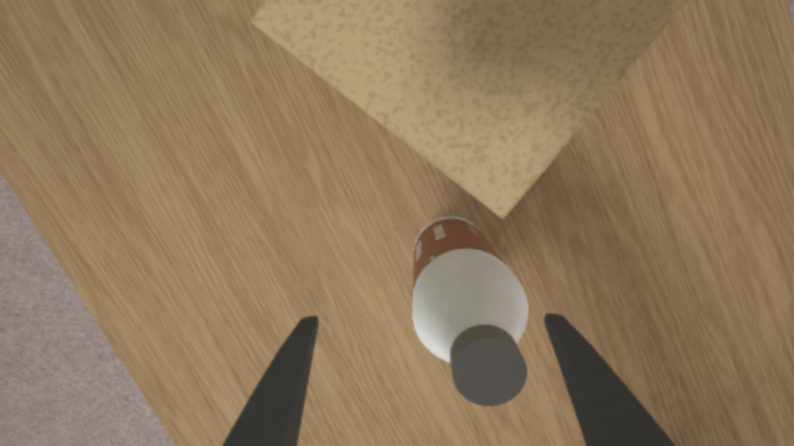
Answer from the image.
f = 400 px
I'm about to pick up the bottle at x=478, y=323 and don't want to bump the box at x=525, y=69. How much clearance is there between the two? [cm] 4
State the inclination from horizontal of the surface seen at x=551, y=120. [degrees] 0
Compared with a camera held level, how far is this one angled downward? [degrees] 79
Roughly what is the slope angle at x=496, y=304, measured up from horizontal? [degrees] 65
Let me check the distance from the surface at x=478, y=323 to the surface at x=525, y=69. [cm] 12
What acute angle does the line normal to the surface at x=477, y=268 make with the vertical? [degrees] 65
